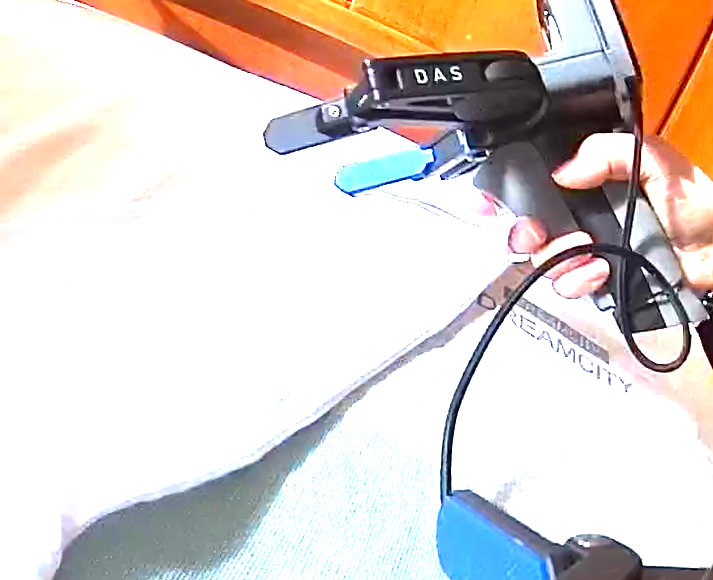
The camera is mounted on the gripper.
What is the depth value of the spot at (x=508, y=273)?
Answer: 422 mm.
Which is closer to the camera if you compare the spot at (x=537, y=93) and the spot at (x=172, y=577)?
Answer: The spot at (x=172, y=577).
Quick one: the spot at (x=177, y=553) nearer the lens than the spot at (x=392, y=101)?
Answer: Yes.
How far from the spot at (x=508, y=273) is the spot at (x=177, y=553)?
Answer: 278 mm.
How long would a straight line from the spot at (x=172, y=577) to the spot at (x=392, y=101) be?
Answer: 201 mm.
